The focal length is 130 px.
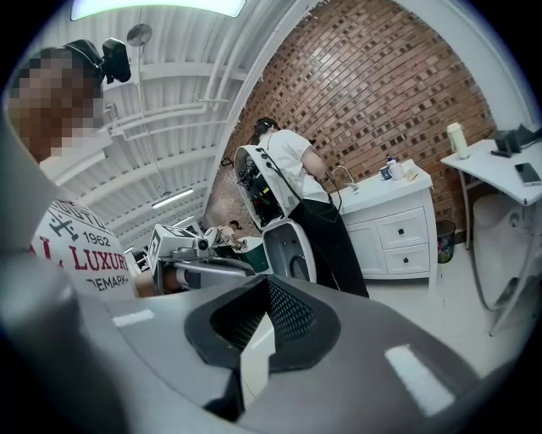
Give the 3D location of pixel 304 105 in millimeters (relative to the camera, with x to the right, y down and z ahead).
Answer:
(366, -1178, 1136)

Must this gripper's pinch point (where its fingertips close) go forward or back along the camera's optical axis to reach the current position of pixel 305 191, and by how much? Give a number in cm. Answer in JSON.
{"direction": "forward", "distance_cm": 55.6}

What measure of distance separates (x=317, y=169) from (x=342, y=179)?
0.68m

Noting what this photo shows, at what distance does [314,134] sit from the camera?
1.21 meters

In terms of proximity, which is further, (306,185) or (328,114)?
(328,114)

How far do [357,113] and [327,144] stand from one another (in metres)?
0.42

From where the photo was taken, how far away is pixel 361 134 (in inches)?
34.70

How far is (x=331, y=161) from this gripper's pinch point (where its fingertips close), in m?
1.39

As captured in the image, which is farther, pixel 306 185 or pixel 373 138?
pixel 373 138

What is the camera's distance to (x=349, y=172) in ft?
3.63

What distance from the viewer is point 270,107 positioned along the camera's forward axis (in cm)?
145.0

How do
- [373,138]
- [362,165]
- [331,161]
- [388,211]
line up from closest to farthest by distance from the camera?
[388,211]
[373,138]
[362,165]
[331,161]

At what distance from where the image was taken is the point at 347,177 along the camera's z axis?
1.14 m

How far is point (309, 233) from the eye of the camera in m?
0.66

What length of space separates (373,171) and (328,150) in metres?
0.49

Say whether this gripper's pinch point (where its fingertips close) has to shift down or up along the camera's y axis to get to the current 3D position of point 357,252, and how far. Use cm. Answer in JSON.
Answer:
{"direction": "down", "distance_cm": 22.9}

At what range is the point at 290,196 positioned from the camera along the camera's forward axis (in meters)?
0.62

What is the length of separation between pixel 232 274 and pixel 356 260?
0.87 m

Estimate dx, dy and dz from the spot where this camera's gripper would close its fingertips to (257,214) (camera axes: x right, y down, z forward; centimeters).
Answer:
(-8.9, -4.0, 75.7)

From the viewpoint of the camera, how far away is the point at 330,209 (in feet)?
2.20

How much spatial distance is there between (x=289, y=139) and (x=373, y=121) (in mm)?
830

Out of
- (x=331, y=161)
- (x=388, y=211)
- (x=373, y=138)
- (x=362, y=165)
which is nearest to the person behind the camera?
(x=388, y=211)

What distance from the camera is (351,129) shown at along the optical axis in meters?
0.92

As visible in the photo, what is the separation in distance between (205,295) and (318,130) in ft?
5.00

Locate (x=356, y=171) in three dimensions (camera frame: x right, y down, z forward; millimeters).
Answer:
(804, -391, 1050)

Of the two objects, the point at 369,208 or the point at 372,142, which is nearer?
the point at 369,208

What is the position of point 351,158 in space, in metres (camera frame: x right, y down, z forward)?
(0.754, -0.518, 1.038)
